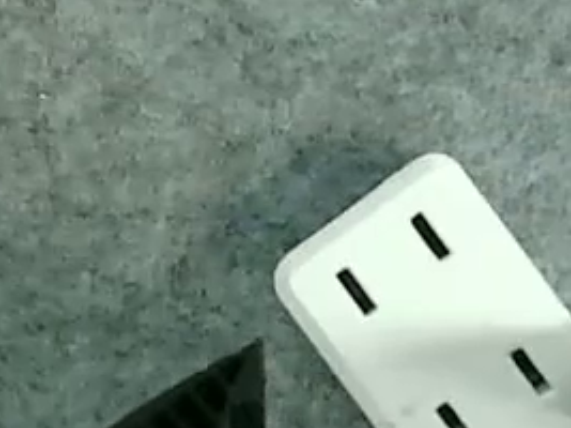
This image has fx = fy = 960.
depth reading for the white socket at pixel <428, 302>:
12.4 cm.
the point at <131, 240> camera depth:
14.0 cm.
the socket block at pixel <450, 343> depth:
12.4 cm.
spatial distance the white socket at pixel <428, 302> to the socket block at pixel <450, 343>:
0.6 cm.
the point at <167, 200> vs the point at <217, 409> closest:
The point at <217, 409>.
the point at <311, 210> camera distance:
13.5 cm.
the point at <338, 65> observed depth:
13.4 cm.
